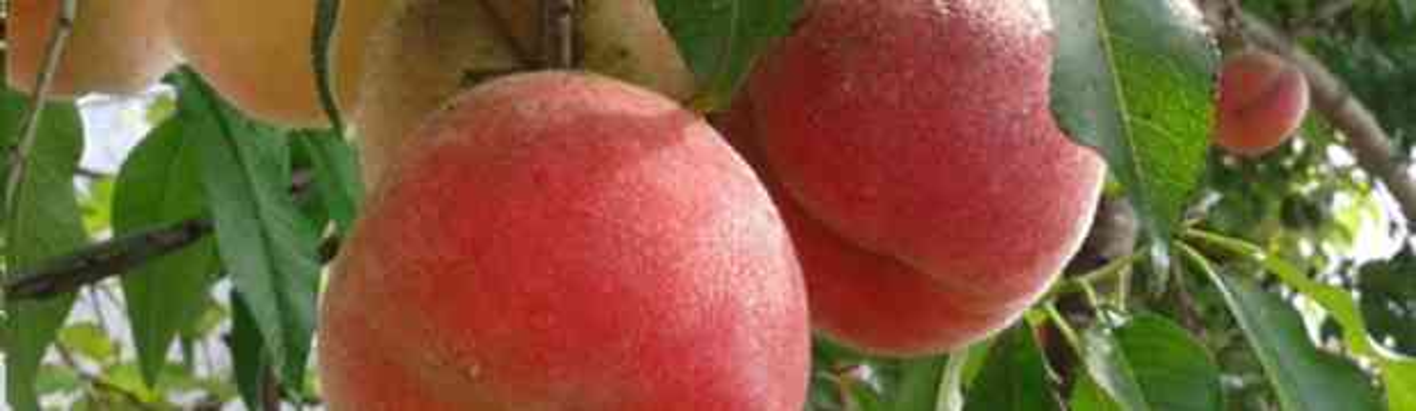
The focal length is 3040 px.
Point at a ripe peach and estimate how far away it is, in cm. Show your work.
Pixel: (1259, 103)
Endpoints: (1239, 154), (1277, 58)
Span in the image = sqrt((1277 - 1239)**2 + (154 - 58)**2) = 103 px
Actual span ~ 6.3 cm
Depth = focal length * actual span / span in the image = 3040 * 6.3 / 103 = 185.9 cm
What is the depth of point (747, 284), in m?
0.737
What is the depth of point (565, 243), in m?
0.725
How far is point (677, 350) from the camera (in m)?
0.722
